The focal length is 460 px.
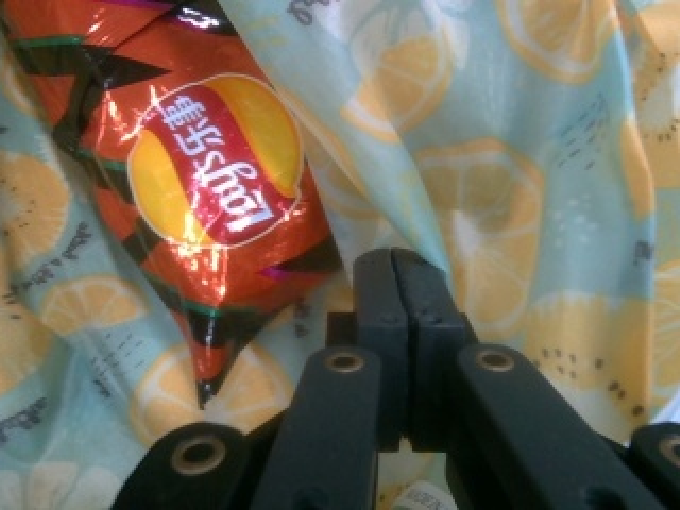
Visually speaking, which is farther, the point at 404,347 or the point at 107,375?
the point at 107,375

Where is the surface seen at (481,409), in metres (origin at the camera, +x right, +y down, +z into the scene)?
(0.019, 0.021, 0.062)

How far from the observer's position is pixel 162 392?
12.0cm

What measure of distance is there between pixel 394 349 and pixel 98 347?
9.9cm

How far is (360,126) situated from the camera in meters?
0.096

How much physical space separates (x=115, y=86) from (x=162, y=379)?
7.8 cm

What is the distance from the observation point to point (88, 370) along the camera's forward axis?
5.26 inches

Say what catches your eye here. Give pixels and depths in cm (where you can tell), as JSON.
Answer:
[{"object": "printed fabric", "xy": [555, 160]}, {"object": "packet", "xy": [194, 181], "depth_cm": 11.5}]

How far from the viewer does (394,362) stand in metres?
0.080

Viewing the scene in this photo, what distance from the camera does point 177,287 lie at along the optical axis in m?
0.116

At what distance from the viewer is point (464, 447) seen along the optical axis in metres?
0.071

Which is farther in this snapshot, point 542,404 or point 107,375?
point 107,375

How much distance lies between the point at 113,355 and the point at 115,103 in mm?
71

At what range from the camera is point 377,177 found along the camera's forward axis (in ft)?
0.320

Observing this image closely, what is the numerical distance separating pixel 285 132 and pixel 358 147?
0.62 inches

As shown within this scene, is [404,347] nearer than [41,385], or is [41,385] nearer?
[404,347]

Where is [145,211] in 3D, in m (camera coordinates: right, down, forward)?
(-0.048, -0.011, 0.114)

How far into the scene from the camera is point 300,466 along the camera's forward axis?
0.171 feet
